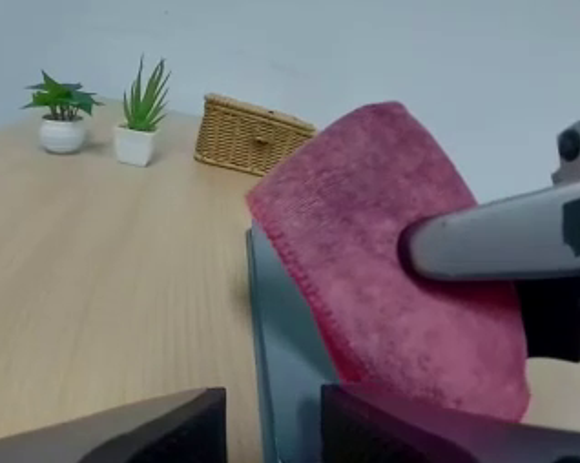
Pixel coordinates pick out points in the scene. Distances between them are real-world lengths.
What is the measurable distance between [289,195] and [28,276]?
172mm

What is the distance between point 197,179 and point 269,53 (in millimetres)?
681

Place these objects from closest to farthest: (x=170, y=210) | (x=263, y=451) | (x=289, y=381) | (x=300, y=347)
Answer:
(x=263, y=451), (x=289, y=381), (x=300, y=347), (x=170, y=210)

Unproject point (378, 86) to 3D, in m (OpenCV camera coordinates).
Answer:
(0.325, -0.527, 0.926)

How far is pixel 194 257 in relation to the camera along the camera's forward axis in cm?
20.9

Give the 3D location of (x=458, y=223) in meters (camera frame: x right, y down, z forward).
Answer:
(0.076, -0.004, 0.115)

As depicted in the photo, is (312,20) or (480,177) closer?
(312,20)

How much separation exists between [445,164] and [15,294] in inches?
9.99

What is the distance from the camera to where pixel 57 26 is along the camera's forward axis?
0.582 metres

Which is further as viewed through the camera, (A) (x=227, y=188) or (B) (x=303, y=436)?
(A) (x=227, y=188)

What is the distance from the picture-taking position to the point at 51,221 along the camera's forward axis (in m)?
0.180

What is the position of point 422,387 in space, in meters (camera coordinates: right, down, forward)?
(0.065, 0.074, 0.115)

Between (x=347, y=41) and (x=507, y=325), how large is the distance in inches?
38.93

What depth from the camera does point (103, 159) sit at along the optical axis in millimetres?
311

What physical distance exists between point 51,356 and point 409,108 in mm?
1192

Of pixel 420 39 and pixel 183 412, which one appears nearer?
pixel 183 412

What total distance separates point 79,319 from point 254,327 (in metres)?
0.106

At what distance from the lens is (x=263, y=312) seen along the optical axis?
0.171 metres

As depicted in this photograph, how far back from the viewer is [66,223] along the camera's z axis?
0.610ft

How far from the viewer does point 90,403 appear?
0.300 feet

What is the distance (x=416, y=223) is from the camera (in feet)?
0.415

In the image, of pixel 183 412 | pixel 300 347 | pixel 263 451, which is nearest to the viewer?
pixel 183 412

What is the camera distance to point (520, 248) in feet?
0.339
